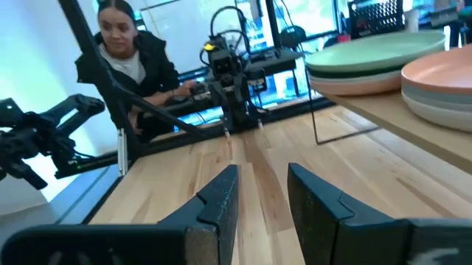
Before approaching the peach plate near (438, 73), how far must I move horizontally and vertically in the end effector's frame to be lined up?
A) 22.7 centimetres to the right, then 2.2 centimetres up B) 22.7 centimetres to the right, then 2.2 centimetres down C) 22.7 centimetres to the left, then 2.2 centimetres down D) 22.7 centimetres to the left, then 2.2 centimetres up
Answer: A
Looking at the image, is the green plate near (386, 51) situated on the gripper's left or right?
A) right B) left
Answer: A
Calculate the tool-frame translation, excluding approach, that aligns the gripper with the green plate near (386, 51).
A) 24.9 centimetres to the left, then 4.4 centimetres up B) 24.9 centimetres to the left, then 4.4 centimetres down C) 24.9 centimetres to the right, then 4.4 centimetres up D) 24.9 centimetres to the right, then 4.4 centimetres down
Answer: C
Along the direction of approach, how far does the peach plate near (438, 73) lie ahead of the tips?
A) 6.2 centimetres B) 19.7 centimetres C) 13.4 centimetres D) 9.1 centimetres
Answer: B
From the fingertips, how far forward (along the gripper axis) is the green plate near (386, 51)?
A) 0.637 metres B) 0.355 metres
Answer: B
